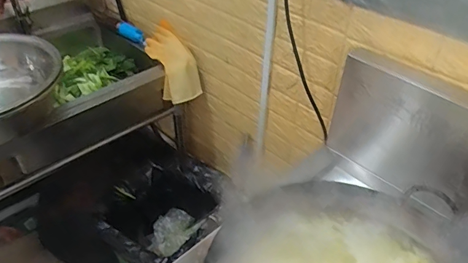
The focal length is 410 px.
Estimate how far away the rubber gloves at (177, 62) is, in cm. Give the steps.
Edges: (159, 22), (190, 101)
Actual span ~ 24.7 cm
Span in pixels = sqrt((190 - 159)**2 + (101 - 22)**2) = 85 px
Distance from the camera = focal length * actual span / span in pixels = 410 * 24.7 / 85 = 119.1 cm
